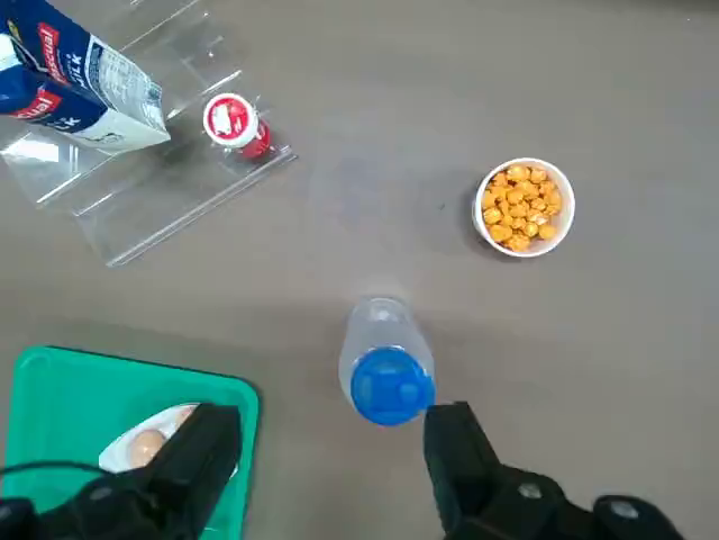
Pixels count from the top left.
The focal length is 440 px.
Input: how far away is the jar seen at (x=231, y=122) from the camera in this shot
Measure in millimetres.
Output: 463
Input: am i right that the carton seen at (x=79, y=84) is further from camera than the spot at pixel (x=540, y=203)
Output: No.
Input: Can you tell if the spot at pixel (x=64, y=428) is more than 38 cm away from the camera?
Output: Yes.
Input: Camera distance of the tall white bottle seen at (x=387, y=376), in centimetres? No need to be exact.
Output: 35
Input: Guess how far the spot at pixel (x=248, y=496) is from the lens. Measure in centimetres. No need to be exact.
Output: 62
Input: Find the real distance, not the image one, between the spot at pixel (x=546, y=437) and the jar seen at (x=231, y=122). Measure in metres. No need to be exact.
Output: 0.57
